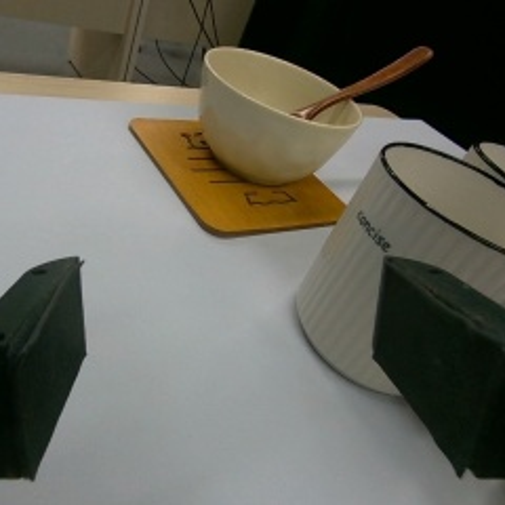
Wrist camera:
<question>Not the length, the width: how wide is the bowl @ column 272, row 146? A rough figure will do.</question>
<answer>102 millimetres</answer>
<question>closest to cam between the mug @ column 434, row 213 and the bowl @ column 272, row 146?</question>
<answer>the mug</answer>
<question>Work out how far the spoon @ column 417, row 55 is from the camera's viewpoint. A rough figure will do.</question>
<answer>346 millimetres</answer>
